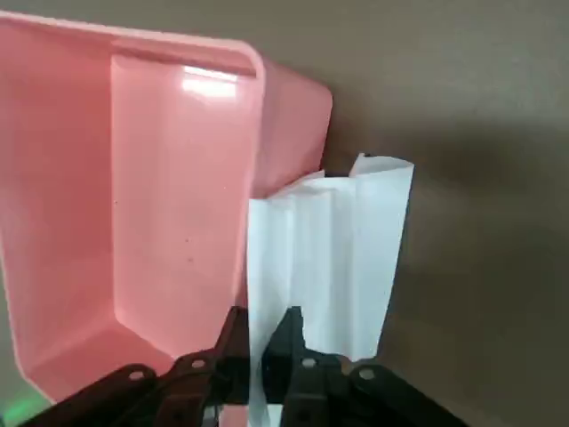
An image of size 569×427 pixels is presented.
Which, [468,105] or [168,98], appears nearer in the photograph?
[468,105]

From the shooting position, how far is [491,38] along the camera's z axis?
0.592 feet

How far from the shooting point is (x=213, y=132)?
0.277 metres

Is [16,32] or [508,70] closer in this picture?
[508,70]

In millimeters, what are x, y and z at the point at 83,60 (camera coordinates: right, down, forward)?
(-174, -134, 291)

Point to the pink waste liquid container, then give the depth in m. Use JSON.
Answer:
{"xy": [178, 204], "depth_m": 0.315}

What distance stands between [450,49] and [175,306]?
0.320 m

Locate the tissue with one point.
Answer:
(331, 258)

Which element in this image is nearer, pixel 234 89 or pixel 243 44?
pixel 243 44

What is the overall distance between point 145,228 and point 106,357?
0.487 ft

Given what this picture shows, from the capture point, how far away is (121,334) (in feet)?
1.300

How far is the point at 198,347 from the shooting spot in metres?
0.349

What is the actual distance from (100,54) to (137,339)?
0.977 feet

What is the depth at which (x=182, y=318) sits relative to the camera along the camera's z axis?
35.1 cm

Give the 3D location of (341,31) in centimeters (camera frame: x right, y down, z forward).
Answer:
(3.4, -11.7, 21.5)

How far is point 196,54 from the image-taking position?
20.1 centimetres

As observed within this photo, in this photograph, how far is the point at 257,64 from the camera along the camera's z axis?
0.135 m

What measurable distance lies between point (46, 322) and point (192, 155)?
23.1cm

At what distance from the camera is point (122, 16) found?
29.8 cm
